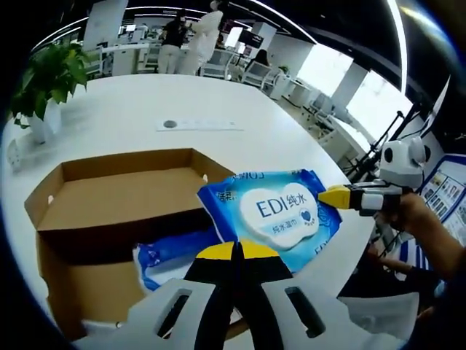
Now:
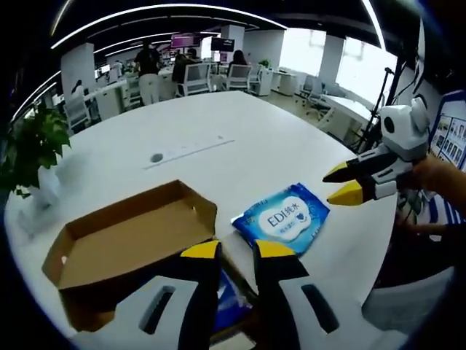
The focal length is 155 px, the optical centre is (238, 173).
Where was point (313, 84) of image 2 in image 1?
[324, 103]
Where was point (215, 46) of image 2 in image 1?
[243, 38]
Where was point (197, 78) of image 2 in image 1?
[216, 63]
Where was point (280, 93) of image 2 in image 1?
[289, 102]
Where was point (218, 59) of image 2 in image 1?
[241, 51]
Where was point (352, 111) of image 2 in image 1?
[353, 139]
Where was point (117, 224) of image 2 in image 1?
[118, 174]
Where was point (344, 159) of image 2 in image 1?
[335, 179]
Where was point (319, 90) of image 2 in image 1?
[327, 110]
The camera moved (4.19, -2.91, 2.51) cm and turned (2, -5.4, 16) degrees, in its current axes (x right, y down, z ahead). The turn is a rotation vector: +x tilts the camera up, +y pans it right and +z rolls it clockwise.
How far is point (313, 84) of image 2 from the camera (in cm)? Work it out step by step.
In image 1: (324, 103)
Lens distortion: too large to triangulate
Depth by eye ~ 300.7 cm
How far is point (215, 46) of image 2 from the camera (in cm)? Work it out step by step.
In image 1: (243, 38)
Lens distortion: too large to triangulate
Depth by eye ~ 262.2 cm
